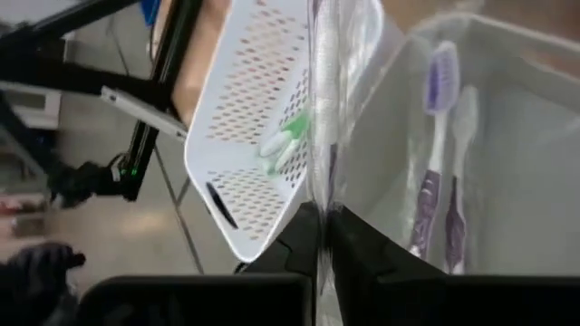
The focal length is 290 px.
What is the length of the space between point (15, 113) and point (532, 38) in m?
0.76

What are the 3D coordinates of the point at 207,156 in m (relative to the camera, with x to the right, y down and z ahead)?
(-0.087, -0.009, 0.304)

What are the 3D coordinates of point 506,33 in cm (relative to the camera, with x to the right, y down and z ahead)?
(13.2, -8.1, 17.9)

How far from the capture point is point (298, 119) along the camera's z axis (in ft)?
0.88

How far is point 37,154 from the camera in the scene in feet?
1.78

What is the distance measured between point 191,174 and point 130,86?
0.990ft

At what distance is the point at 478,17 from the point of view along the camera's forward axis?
0.619ft

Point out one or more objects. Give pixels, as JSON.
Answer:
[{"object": "clear-wrapped toothbrush", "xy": [328, 100]}]

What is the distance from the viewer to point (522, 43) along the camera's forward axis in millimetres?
173

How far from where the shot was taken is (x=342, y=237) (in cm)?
7.9

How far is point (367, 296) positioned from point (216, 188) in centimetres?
23.6

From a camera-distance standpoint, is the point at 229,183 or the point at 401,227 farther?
the point at 229,183

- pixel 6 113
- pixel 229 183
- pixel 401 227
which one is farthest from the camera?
pixel 6 113

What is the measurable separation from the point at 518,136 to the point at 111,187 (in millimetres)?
682

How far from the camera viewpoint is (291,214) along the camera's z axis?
0.629 feet

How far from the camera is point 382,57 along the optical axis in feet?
0.50

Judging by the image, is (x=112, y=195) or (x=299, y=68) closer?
(x=299, y=68)

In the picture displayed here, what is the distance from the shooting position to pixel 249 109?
308 millimetres
